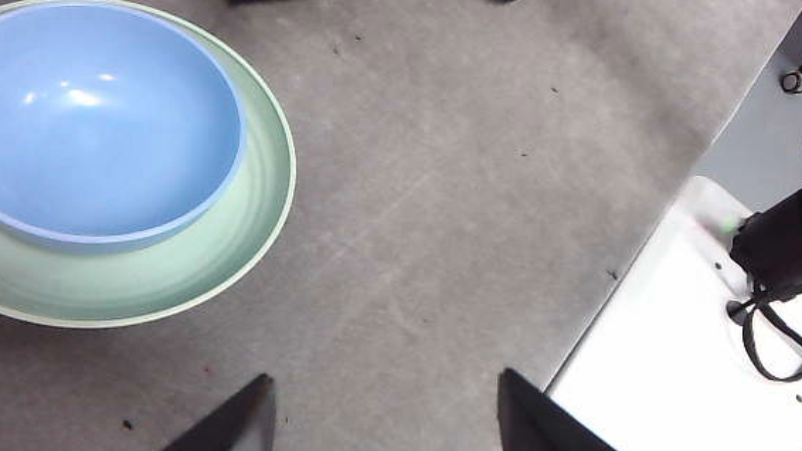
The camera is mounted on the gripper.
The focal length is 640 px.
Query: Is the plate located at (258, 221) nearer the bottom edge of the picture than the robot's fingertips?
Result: No.
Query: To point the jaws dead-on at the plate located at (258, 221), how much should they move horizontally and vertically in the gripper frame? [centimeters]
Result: Go 6.8 centimeters left and 3.7 centimeters down.
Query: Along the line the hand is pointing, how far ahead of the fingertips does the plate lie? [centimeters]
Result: 20.5 centimeters.
